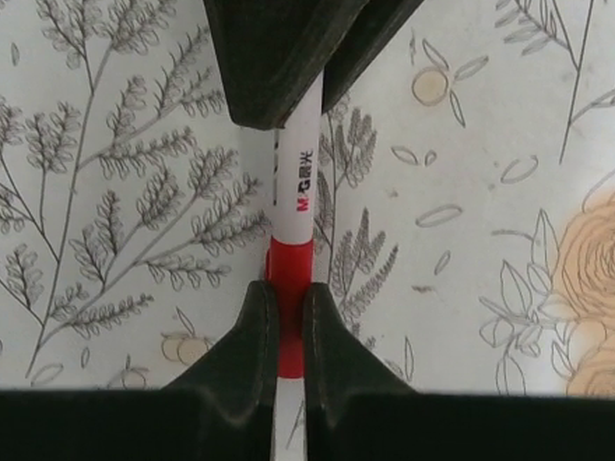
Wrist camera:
Q1. In this picture, how far from the camera is the surface at (568,151)?
A1. Approximately 14.7 cm.

Q2. Compute the depth of the surface at (23,159) in camera coordinates.
A2. Its depth is about 14.4 cm.

Q3. Please tell me the depth of the surface at (248,208) as seen from the camera.
A3. 14.9 cm or so.

Q4. How far away from the viewer does the surface at (484,172) sit?
A4. Roughly 14.8 cm.

Q5. What's the z-distance of the surface at (270,55) from the camera?
A5. Around 10.6 cm.

Q6. 26 cm: is the surface at (144,126) farther than that from the camera? Return a boolean.
A6. false

Q7. If I'm looking through this camera, how far away is the surface at (461,90)?
A7. I'd estimate 14.2 cm.

Q8. What is the distance between the surface at (568,151) and the surface at (248,208), measured point to point?
A8. 8.7 cm

